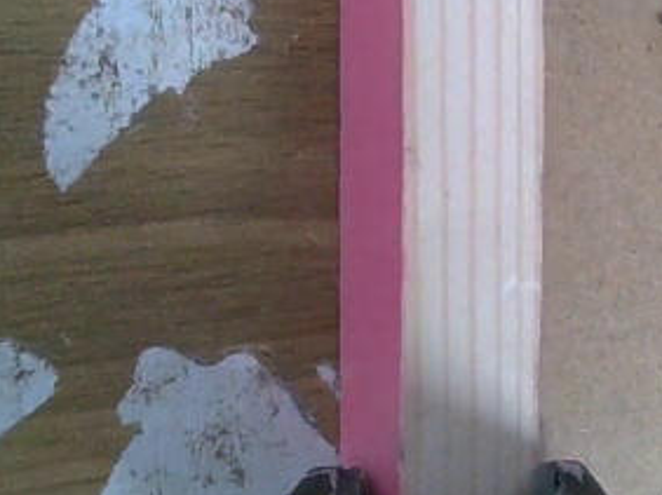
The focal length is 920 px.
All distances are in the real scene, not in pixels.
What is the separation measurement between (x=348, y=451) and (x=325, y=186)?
1.10 inches

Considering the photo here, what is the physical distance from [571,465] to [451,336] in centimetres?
2.1

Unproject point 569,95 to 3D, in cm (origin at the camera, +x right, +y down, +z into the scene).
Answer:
(2.6, -1.6, 9.6)

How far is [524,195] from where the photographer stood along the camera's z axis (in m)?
0.083

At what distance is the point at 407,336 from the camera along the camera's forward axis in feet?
0.269

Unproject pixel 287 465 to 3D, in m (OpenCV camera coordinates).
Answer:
(-0.004, 0.023, 0.101)

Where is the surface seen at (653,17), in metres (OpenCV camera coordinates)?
(0.036, -0.026, 0.098)

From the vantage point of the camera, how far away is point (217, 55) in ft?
0.308

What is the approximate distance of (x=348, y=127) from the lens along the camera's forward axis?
9.5cm

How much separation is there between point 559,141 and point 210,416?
0.047 m

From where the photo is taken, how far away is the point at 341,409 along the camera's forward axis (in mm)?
99

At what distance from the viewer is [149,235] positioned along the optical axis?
0.094 metres

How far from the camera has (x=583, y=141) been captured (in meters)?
0.097

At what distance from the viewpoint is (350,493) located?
91 millimetres

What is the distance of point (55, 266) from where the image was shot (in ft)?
0.302

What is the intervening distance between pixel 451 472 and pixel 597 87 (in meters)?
0.044

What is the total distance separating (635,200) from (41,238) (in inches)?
2.43
